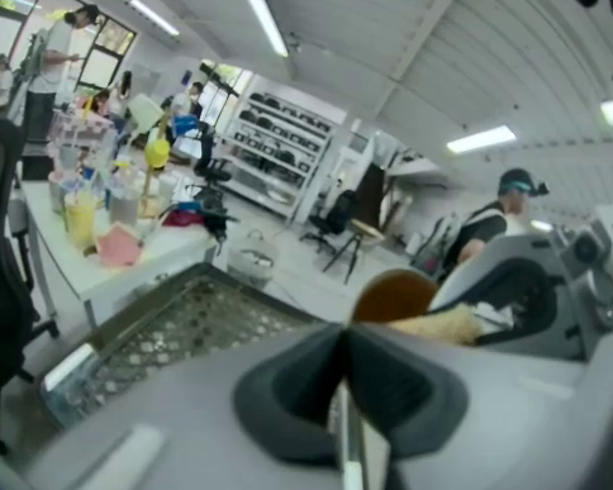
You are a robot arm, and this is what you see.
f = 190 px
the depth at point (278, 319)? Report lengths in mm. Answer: About 605mm.
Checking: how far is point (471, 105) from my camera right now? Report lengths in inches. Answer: Around 57.1in.
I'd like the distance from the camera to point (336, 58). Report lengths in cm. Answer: About 207.4cm from the camera.
